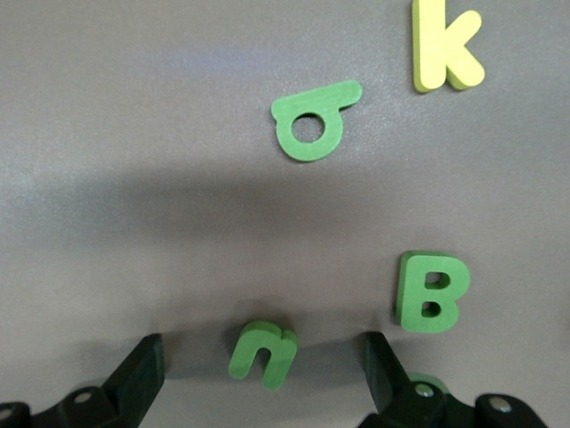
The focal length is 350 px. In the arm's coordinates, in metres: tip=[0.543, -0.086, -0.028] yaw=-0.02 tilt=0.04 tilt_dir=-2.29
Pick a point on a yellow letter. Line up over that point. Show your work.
Yellow letter: at (442, 57)
Spot straight below the gripper: (264, 340)
Error right in the picture ~ 0.067 m
Error up in the picture ~ 0.118 m
Picture right, in the arm's axes = (cos(yaw), sin(yaw)) = (cos(-0.02), sin(-0.02)) = (1.000, -0.020)
Picture up, in the arm's axes = (-sin(yaw), cos(yaw)) = (0.020, 1.000)
Move = error right * picture right + error up * picture up = 0.067 * (1.000, -0.020) + 0.118 * (0.020, 1.000) = (0.069, 0.117) m
Target = tip + move = (0.543, -0.086) + (0.069, 0.117) = (0.612, 0.031) m
Distance to move = sqrt(0.069**2 + 0.117**2) = 0.136 m
Already lined up (within 0.02 m)? 0.136 >= 0.02, so no
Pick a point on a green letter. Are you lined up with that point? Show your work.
Green letter: at (426, 307)
Spot straight below the gripper: (264, 340)
Error right in the picture ~ 0.068 m
Error up in the picture ~ 0.025 m
Picture right, in the arm's axes = (cos(yaw), sin(yaw)) = (cos(-0.02), sin(-0.02)) = (1.000, -0.020)
Picture up, in the arm's axes = (-sin(yaw), cos(yaw)) = (0.020, 1.000)
Move = error right * picture right + error up * picture up = 0.068 * (1.000, -0.020) + 0.025 * (0.020, 1.000) = (0.069, 0.024) m
Target = tip + move = (0.543, -0.086) + (0.069, 0.024) = (0.612, -0.062) m
Distance to move = sqrt(0.069**2 + 0.024**2) = 0.073 m
Lined up (within 0.02 m)? 0.073 >= 0.02, so no
